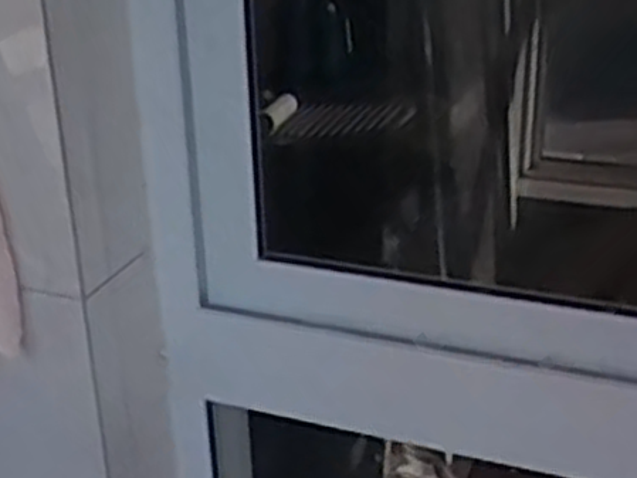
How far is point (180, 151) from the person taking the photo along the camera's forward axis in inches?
35.13

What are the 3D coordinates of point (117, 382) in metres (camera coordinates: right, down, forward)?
(-0.178, 0.127, 0.877)

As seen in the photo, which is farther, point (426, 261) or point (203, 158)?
point (426, 261)

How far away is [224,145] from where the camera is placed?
0.89 meters

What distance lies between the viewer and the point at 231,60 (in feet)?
2.80

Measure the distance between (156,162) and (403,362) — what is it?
0.29m

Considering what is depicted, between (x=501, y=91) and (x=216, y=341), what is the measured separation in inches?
61.71

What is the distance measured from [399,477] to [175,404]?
80.5cm

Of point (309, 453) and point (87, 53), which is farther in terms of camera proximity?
point (309, 453)

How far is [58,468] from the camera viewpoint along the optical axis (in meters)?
0.94

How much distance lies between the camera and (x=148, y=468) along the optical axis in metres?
1.01

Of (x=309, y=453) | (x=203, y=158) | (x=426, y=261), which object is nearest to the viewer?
(x=203, y=158)

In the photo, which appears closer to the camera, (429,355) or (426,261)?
(429,355)

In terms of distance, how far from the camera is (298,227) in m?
1.94

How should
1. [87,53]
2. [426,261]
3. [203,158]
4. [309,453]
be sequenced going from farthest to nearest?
1. [426,261]
2. [309,453]
3. [203,158]
4. [87,53]

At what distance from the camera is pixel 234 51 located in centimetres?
85.0

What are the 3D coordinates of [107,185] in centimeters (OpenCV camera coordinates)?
(-17.9, -4.6, 84.2)

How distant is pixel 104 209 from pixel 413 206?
1181 millimetres

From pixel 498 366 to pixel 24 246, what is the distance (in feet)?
1.38

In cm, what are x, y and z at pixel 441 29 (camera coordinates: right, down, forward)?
(25.5, -43.5, 209.4)

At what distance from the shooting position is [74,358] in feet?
2.84

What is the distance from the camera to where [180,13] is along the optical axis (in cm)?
84.7

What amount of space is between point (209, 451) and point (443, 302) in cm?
30.1
